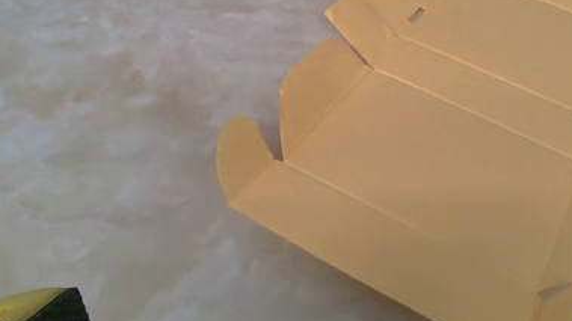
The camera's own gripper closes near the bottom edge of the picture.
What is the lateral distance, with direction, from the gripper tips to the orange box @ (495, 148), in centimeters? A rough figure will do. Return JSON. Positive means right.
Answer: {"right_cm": 7}
